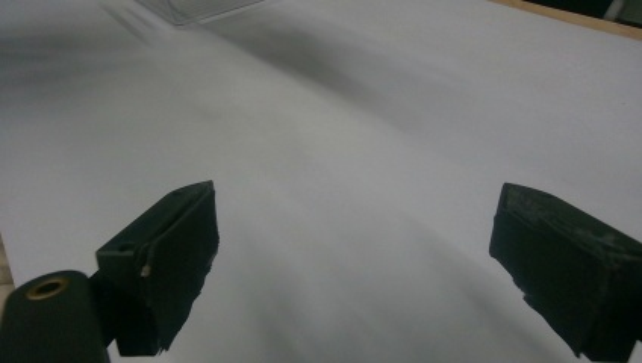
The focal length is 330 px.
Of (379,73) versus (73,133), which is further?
(379,73)

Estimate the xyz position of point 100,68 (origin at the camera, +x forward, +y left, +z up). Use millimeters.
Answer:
(301, 202, 104)

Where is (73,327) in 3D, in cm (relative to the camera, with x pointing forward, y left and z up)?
(5.2, 4.0, -2.3)

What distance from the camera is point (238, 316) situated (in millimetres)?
146

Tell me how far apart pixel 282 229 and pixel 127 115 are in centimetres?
16.5

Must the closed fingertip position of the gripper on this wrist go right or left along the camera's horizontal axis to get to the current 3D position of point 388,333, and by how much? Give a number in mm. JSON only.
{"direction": "right", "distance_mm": 20}

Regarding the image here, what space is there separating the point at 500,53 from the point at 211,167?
0.276 m

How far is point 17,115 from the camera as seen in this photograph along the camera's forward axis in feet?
0.835

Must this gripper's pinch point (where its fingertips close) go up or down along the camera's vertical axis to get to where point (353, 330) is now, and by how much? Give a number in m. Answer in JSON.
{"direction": "down", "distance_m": 0.058}

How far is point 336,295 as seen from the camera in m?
0.152

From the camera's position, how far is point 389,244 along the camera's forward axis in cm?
16.9

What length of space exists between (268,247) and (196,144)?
100 mm

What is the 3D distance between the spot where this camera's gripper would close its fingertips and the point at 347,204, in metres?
0.076

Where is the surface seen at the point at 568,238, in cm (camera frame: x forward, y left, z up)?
(6.6, -5.0, -1.1)

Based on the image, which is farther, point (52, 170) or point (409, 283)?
point (52, 170)

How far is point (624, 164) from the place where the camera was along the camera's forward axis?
0.667ft

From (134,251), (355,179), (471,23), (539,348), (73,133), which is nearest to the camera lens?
(134,251)

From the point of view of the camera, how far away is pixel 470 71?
28.2 centimetres

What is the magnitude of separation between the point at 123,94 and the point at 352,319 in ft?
0.833

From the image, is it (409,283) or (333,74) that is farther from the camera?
(333,74)

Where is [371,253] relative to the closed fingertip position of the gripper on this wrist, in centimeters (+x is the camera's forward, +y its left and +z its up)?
(5.4, -1.7, -3.0)

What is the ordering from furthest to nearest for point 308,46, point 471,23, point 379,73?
point 471,23 → point 308,46 → point 379,73

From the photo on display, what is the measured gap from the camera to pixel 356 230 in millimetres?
176

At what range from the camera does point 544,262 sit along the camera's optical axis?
0.072m

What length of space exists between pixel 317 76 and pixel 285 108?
5.2cm

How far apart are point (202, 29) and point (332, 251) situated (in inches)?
11.98

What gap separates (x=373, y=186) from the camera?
196mm
